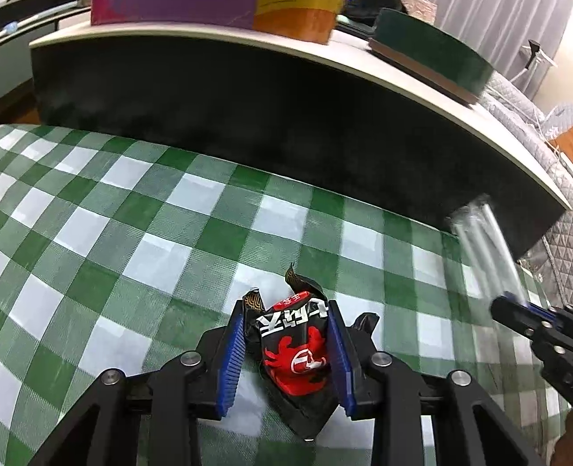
[request] Would you say the surface at (286,239) sits under 4.4in away from the camera?
[reply] No
[request] Of the surface at (112,264) and the surface at (399,286), which one is farther from the camera?
[reply] surface at (399,286)
[request] Camera-to-surface at (296,116) range, in inches? Roughly is fine.
[reply] 7
[request] In this picture, how far from the camera is the surface at (92,120), in inches? Roughly is fine.
[reply] 7
